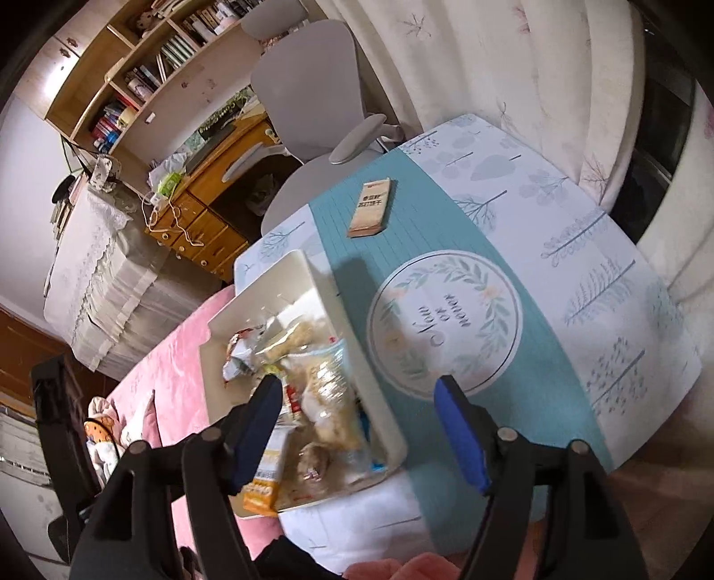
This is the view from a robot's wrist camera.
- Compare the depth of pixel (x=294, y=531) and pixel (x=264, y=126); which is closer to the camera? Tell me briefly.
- Measured from the camera, the closer of pixel (x=294, y=531) and pixel (x=264, y=126) is pixel (x=294, y=531).
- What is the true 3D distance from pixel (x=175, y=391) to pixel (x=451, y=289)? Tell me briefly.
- The vector from pixel (x=175, y=391) to pixel (x=451, y=289) has a length of 89.6 centimeters.
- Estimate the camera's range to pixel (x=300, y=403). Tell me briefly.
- The estimated depth of pixel (x=300, y=403) from the camera is 30.1 centimeters.
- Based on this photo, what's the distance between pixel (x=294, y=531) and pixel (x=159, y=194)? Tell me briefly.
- Between pixel (x=294, y=531) and pixel (x=159, y=194), the distance is 144.2 centimeters.
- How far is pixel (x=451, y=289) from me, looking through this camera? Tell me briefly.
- The z-distance from the camera to pixel (x=451, y=289) is 34.4 centimeters.
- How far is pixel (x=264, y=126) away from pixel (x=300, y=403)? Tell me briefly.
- A straight line from pixel (x=264, y=126) to pixel (x=300, y=403) would be 110.7 centimeters long.
